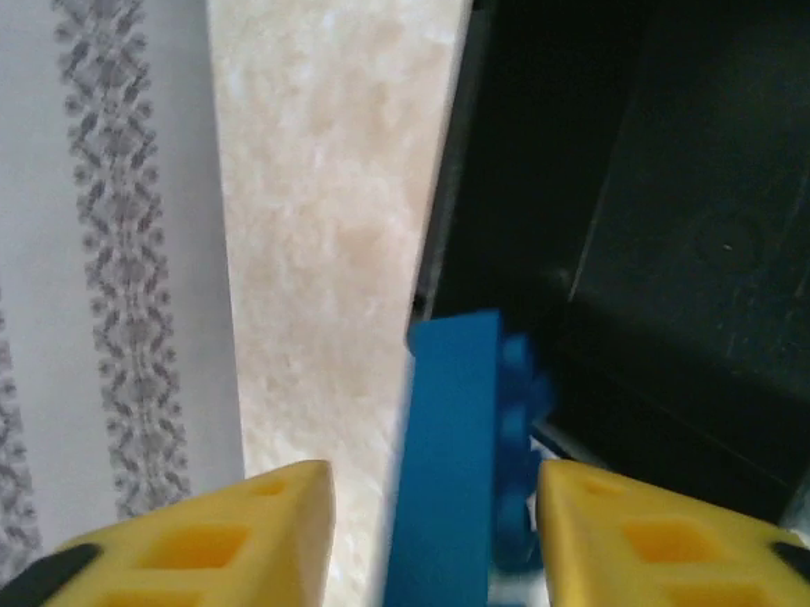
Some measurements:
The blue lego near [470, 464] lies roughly 0.3 in from the fingertips.
